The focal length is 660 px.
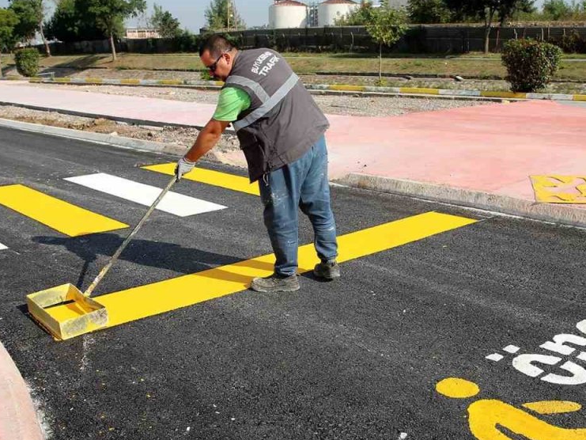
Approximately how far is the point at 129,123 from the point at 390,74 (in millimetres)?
18903

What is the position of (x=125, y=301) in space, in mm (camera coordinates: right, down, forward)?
(-1122, 552, 4586)

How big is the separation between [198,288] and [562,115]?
1163 centimetres

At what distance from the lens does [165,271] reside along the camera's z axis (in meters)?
5.17

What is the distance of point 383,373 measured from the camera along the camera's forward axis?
3.39 m

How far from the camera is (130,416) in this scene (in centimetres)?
316

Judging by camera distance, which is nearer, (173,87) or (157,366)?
(157,366)

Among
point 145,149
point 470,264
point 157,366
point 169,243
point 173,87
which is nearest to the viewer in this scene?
point 157,366

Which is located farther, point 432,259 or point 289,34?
point 289,34

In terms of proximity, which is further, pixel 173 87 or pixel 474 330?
pixel 173 87

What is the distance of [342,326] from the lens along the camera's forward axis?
400 cm

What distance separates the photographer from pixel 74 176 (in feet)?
29.4

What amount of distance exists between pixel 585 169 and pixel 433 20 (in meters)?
42.9

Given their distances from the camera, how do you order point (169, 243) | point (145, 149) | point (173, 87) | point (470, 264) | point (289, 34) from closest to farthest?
point (470, 264)
point (169, 243)
point (145, 149)
point (173, 87)
point (289, 34)

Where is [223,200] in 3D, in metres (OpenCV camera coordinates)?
(-0.75, -0.21, 7.38)

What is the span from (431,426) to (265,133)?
2175 millimetres

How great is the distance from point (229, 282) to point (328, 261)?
2.42 ft

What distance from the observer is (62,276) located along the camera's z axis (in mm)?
5143

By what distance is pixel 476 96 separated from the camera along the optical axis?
731 inches

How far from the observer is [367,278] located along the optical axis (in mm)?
4779

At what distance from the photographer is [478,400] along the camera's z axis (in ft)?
10.1

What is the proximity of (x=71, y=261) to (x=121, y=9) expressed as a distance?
174 ft

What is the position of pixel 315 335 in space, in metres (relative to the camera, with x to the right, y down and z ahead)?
(0.14, 0.68, 3.89)
